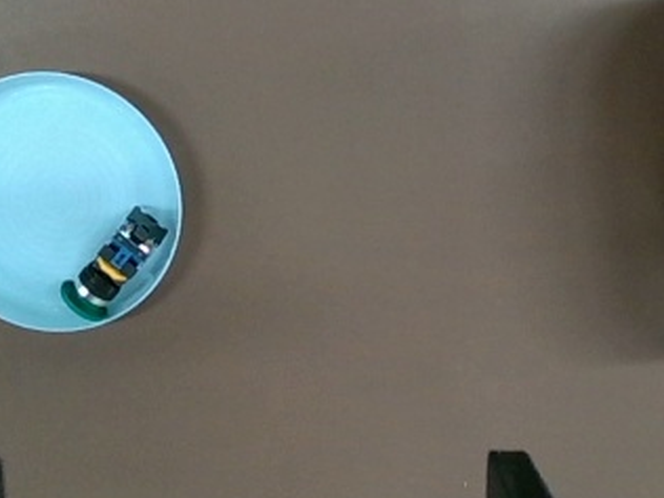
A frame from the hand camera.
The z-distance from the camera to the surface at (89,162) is 56.8 cm.
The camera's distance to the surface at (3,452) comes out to 63.1 cm.
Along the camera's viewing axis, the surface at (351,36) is 54.3 cm out.
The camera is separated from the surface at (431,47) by 54.4 cm.
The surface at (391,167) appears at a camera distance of 56.6 cm.
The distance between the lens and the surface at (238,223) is 57.9 cm.
